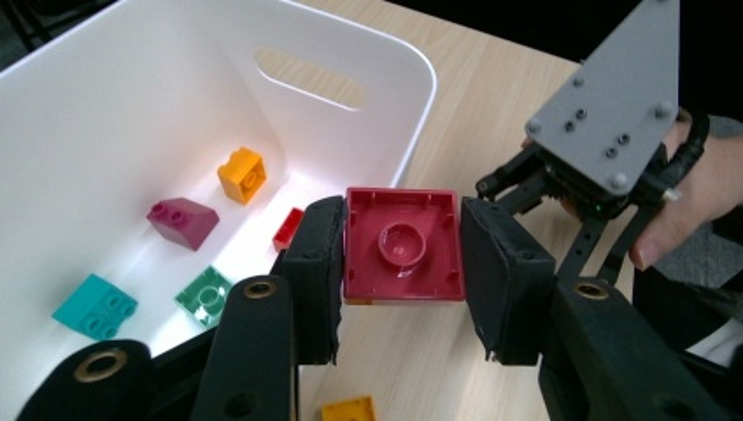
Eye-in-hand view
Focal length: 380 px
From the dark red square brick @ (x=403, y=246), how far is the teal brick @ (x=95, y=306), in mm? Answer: As the crow flies, the dark red square brick @ (x=403, y=246) to the teal brick @ (x=95, y=306) is 227 millimeters.
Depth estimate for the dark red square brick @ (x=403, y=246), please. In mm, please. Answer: The range from the camera to the dark red square brick @ (x=403, y=246) is 97 millimeters.
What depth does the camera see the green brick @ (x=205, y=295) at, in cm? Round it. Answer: The z-distance from the camera to the green brick @ (x=205, y=295) is 25 centimeters.
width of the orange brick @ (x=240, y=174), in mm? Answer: The true width of the orange brick @ (x=240, y=174) is 41 millimeters.
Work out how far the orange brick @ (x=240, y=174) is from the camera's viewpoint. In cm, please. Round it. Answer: Looking through the camera, the orange brick @ (x=240, y=174) is about 29 centimeters away.
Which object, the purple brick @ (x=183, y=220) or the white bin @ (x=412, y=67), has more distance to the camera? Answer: Measured from the camera, the farther of the purple brick @ (x=183, y=220) and the white bin @ (x=412, y=67) is the purple brick.
